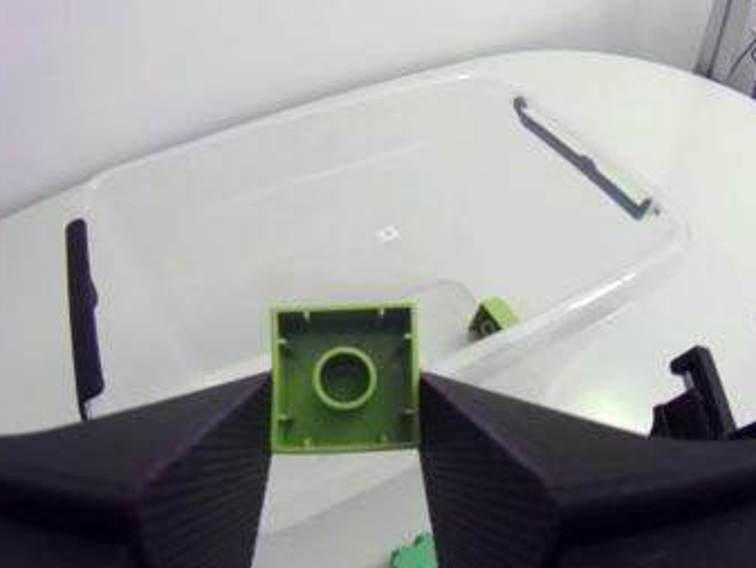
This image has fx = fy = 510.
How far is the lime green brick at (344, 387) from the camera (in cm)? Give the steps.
Actual size ~ 3.1 cm
Edges: (344, 306), (344, 450)
Size in pixels = 450 - 306 = 144 px
Distance from the camera = focal length * actual size / size in pixels = 510 * 3.1 / 144 = 11.0 cm
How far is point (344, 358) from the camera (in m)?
0.11
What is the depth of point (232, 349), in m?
0.36
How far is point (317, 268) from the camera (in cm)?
35.4
